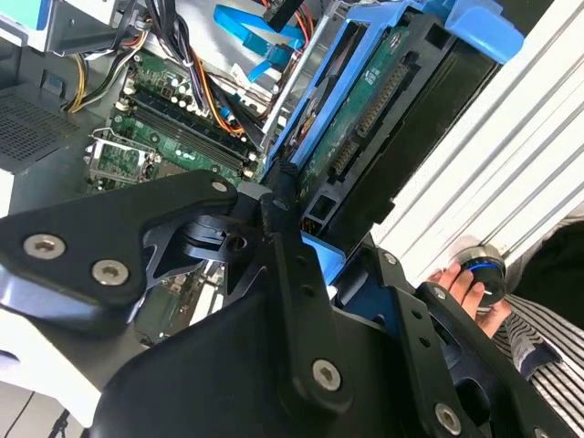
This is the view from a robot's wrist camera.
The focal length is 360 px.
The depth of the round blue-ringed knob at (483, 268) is 0.463 m.
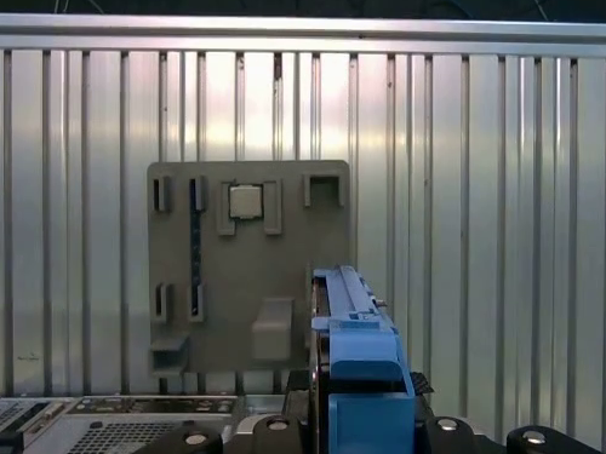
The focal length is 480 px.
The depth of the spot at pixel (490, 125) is 0.500 m.
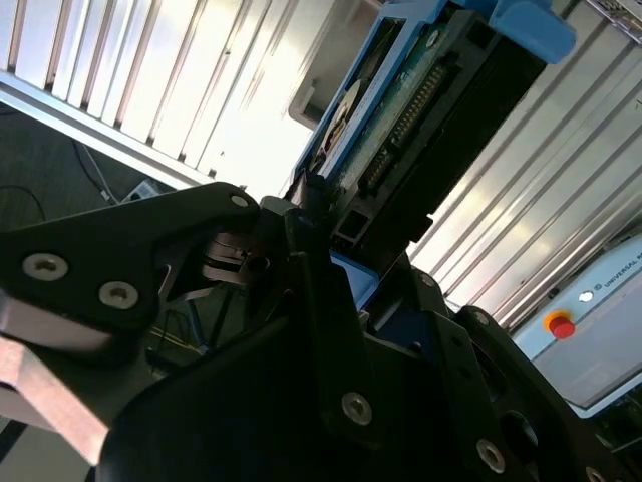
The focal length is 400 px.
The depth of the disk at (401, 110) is 0.111 m.
